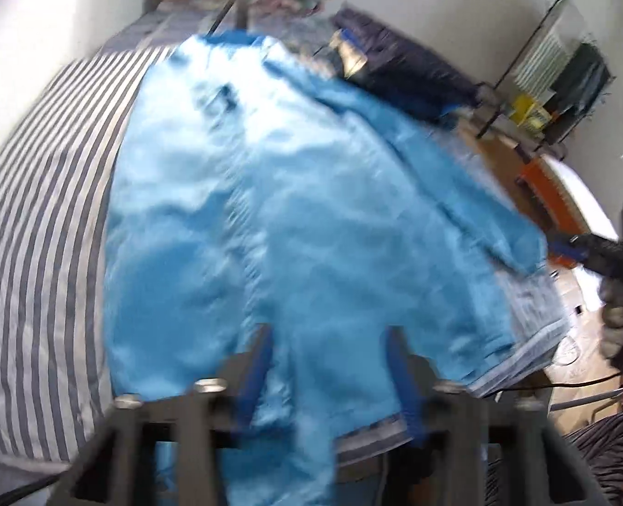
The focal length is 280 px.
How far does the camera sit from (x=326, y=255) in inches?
10.63

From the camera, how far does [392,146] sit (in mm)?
405

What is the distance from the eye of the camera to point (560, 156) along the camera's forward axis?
7.171ft

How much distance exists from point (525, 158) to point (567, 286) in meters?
0.98

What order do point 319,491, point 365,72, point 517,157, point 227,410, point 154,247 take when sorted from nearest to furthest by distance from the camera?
1. point 227,410
2. point 319,491
3. point 154,247
4. point 365,72
5. point 517,157

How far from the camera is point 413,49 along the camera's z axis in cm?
44.8

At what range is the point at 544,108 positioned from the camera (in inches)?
66.14

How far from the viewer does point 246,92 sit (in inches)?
15.59

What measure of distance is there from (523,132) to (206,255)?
2755 mm

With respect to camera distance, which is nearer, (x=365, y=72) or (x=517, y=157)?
(x=365, y=72)

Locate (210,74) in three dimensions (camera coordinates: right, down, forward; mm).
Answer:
(-178, -309, 401)

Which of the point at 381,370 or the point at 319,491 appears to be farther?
the point at 381,370

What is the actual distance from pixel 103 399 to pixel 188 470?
0.571ft

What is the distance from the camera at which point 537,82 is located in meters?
1.42

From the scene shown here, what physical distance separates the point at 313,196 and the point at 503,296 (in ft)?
0.91

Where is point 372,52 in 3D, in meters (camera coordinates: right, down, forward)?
(0.110, -0.383, 0.434)

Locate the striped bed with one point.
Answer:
(27, 245)

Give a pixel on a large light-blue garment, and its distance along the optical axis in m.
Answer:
[308, 227], 0.281 m

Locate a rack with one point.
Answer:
(556, 84)

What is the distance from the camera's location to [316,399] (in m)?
0.19
